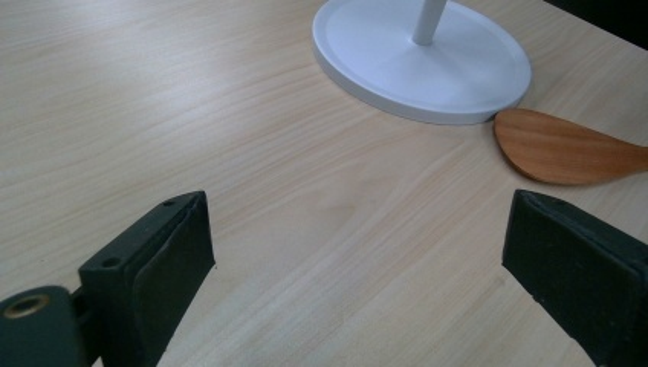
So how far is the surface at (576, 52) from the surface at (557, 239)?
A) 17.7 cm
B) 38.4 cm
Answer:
B)
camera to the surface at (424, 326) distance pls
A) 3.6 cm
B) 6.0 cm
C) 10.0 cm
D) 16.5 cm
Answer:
D)
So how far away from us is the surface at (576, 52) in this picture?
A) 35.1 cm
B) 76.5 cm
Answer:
A)
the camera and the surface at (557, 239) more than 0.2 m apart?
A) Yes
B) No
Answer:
B)
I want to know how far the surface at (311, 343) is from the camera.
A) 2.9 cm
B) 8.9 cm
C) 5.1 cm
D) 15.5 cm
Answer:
D)
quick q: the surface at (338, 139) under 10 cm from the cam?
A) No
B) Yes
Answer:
A)
